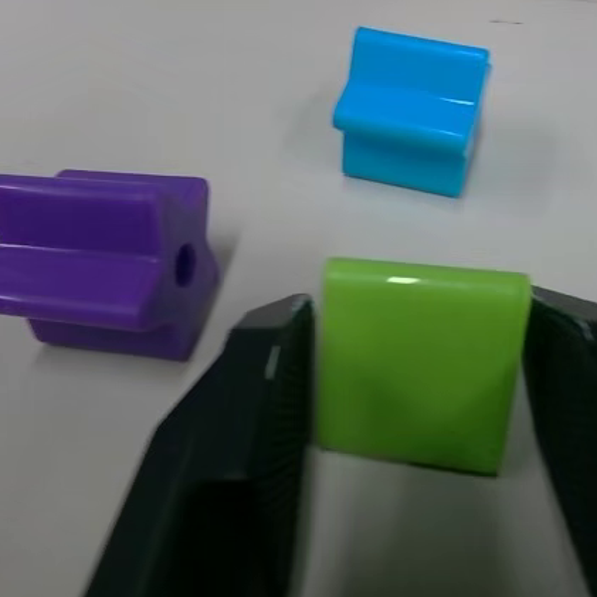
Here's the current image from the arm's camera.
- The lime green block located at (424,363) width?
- About 29 millimetres.
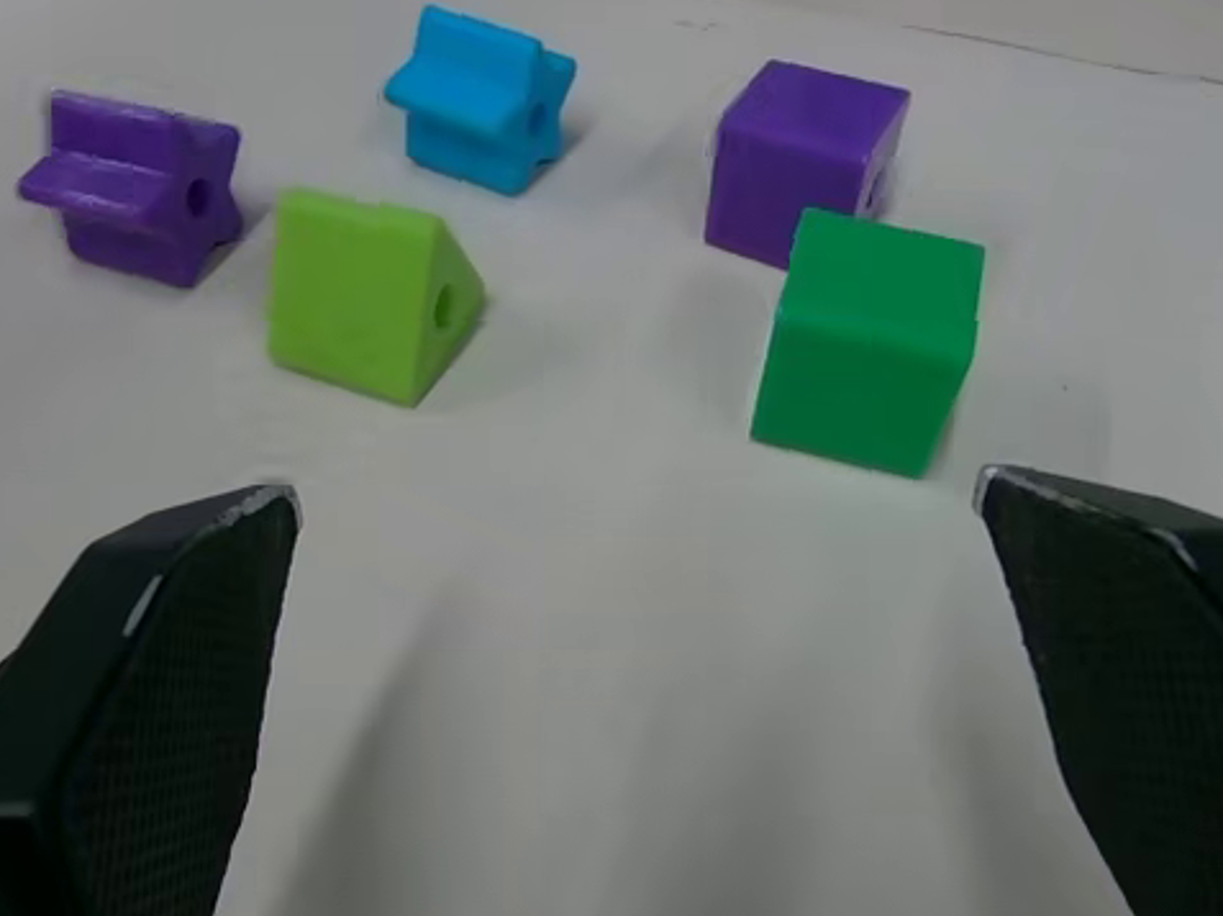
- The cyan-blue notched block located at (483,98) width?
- About 37 millimetres.
